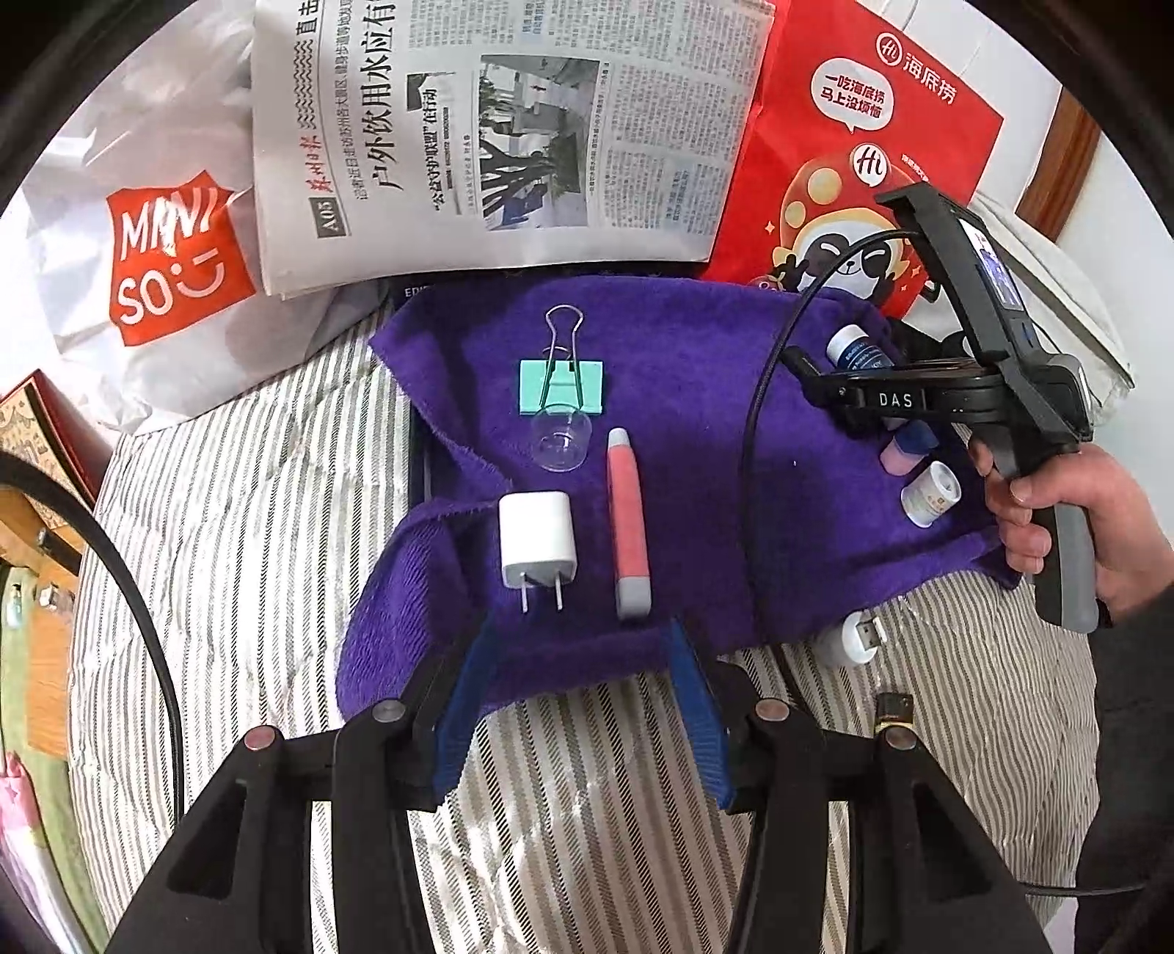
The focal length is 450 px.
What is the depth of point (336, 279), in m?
0.136
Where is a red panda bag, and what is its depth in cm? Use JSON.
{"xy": [813, 160], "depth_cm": 19.6}
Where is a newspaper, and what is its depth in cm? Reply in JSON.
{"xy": [475, 150], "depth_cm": 16.6}
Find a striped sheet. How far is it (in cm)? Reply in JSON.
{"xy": [250, 518], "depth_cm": 18.1}
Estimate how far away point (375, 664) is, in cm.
12.8
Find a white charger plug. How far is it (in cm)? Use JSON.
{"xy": [536, 528], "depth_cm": 16.3}
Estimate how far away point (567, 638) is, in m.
0.168
